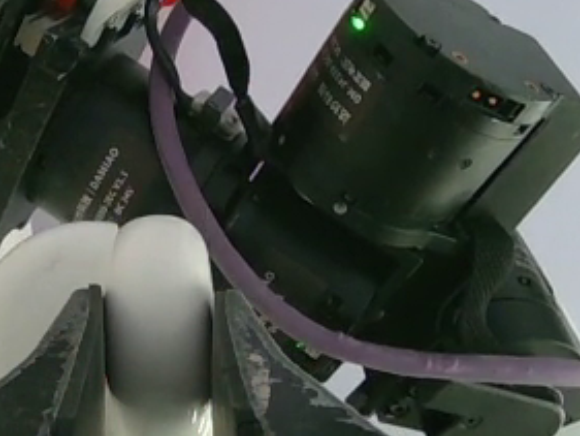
Q: Could you figure out which of the point at <188, 189> and the round white charging case at <155, 259> is farther away?
A: the round white charging case at <155, 259> B: the point at <188, 189>
A: B
Q: Where along the depth axis is the point at <391, 333>, counting from the camera?
A: 0.351m B: 0.246m C: 0.716m D: 0.501m
A: B
Q: Check whether the distance from the camera to the point at <438, 81> exceeds 0.084m.
A: Yes B: No
A: A
Q: Please report the distance between the lens and the point at <473, 104>.
A: 0.061m B: 0.034m C: 0.109m D: 0.195m
A: D
